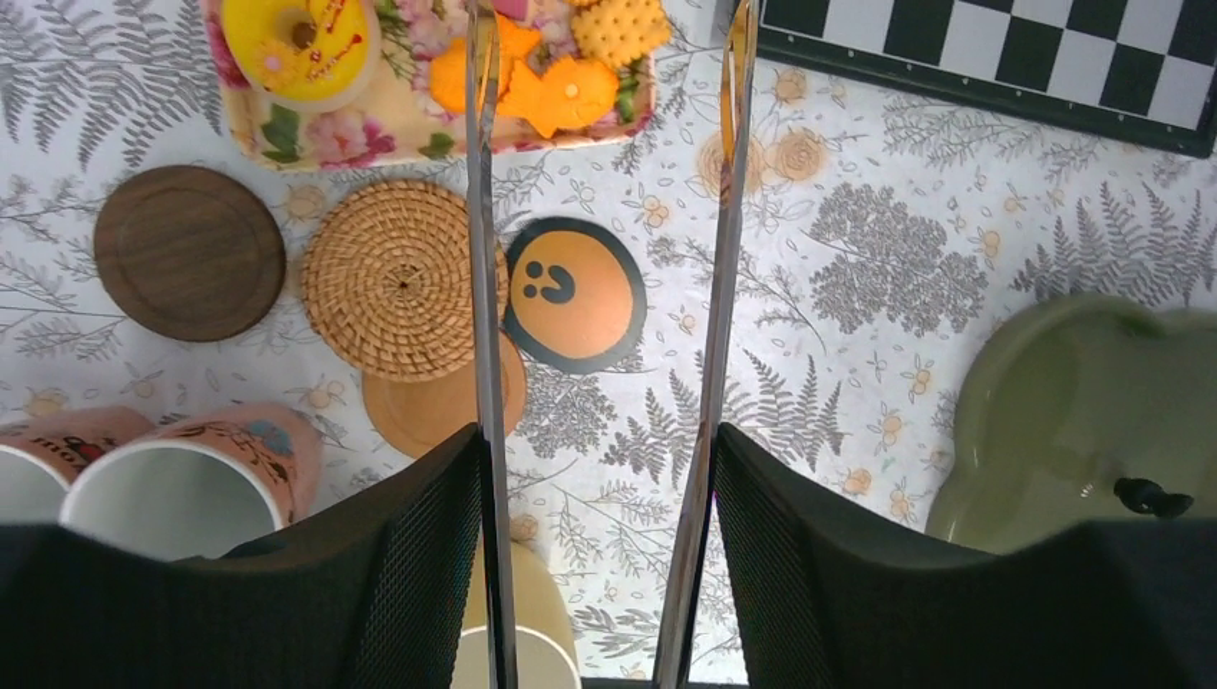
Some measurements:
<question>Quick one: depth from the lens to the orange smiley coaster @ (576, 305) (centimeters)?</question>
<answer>The orange smiley coaster @ (576, 305) sits about 35.3 cm away.</answer>
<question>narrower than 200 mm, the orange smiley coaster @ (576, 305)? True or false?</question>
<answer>True</answer>
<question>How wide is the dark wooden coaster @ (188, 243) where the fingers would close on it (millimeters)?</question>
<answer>90 mm, roughly.</answer>
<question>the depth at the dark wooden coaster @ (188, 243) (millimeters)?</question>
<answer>311 mm, roughly.</answer>
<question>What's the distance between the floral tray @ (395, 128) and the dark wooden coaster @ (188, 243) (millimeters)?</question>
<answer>120 mm or so.</answer>
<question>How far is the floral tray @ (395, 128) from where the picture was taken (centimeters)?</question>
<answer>About 31.9 cm.</answer>
